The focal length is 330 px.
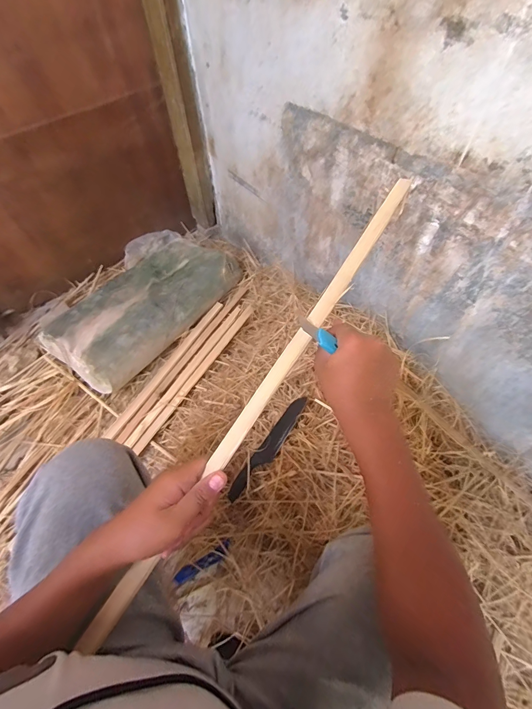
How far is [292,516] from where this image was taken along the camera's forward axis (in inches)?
29.74

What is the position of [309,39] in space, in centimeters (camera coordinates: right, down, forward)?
(8.0, -57.5, 60.4)

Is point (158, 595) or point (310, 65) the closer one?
point (158, 595)

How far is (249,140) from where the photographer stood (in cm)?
90.2

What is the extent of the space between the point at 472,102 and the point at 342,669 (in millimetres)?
715

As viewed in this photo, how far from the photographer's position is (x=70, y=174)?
100.2 centimetres

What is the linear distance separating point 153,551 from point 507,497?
2.481 feet

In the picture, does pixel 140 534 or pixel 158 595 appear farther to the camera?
pixel 158 595

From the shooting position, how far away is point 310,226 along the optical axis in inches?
36.01

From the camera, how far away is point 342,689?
320 millimetres

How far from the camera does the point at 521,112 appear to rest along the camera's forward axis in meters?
0.43

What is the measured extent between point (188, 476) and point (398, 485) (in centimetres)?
21.2

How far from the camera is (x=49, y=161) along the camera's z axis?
944 millimetres

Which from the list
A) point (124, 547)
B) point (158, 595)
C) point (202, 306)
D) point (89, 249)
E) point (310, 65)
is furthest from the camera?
point (89, 249)

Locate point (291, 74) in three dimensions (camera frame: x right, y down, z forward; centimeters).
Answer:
(5.2, -57.4, 67.8)

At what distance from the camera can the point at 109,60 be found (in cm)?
87.4

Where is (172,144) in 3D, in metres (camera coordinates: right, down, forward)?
(-0.315, -0.702, 1.109)

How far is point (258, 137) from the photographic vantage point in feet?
2.83

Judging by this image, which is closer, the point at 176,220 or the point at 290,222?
the point at 290,222

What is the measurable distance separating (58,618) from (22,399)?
0.81 m

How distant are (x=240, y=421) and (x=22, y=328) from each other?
1.11 metres

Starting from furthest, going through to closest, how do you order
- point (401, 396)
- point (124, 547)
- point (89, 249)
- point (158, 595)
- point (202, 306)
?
point (89, 249) → point (202, 306) → point (401, 396) → point (158, 595) → point (124, 547)

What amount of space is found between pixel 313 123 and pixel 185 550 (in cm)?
98.9
